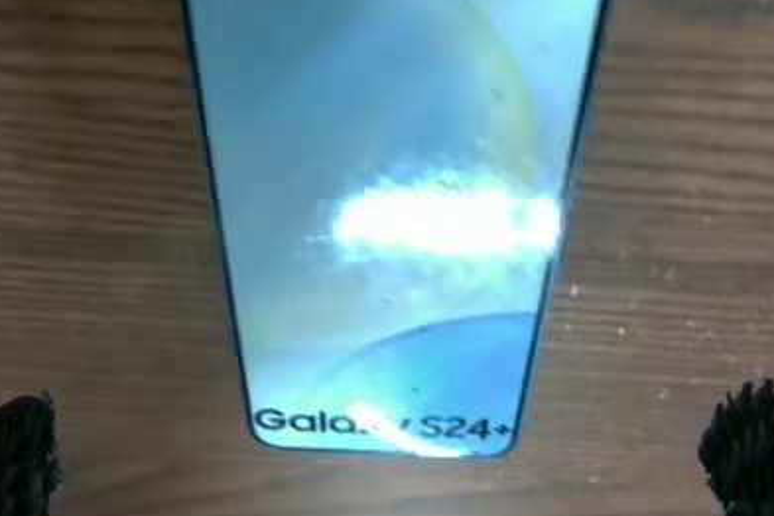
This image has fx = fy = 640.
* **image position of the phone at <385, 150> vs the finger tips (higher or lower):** Higher.
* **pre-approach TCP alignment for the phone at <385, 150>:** Right 0.4 centimetres / up 2.7 centimetres.
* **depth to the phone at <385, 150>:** 12.5 centimetres.
